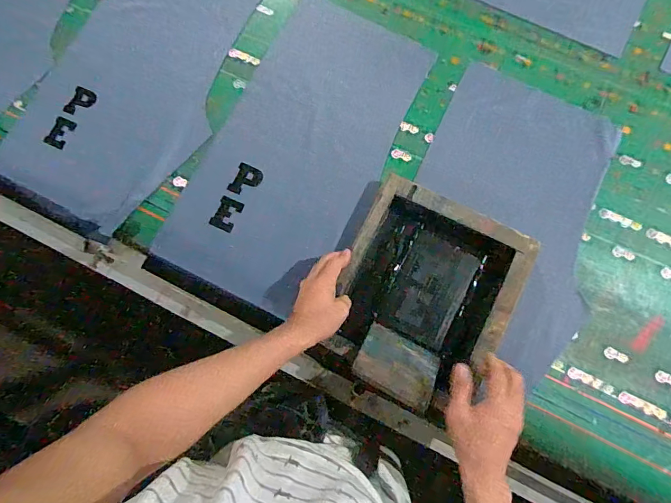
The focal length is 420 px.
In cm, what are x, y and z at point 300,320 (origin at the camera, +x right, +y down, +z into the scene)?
(-4.6, 9.0, 54.0)

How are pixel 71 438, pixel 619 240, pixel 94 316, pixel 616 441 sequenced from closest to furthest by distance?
pixel 71 438 < pixel 94 316 < pixel 616 441 < pixel 619 240

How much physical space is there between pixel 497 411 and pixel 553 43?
638mm

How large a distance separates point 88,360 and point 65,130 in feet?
1.396

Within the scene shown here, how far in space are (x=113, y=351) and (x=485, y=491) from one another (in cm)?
49.2

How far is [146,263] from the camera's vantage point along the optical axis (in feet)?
2.256

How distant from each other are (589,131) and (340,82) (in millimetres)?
420

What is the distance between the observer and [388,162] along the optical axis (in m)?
0.690

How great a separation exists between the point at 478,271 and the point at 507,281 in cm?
4.8

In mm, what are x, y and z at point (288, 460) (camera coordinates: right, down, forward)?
(-54, 240, 480)

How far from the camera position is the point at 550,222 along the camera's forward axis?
0.668 metres

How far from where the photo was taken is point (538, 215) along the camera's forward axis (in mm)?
676

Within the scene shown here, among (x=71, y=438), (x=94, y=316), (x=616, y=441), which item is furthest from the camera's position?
(x=616, y=441)

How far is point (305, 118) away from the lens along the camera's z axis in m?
0.688

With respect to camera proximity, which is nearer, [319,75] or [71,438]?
[71,438]

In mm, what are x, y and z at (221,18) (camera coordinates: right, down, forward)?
(-210, -427, 766)

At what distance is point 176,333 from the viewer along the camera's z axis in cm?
63.7

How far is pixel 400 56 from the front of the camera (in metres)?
0.733

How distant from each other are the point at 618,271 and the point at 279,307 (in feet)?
1.733

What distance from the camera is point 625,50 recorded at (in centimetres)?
72.6

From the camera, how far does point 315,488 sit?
442mm

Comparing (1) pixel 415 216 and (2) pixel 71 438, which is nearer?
(2) pixel 71 438

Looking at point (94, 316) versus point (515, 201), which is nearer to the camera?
point (94, 316)
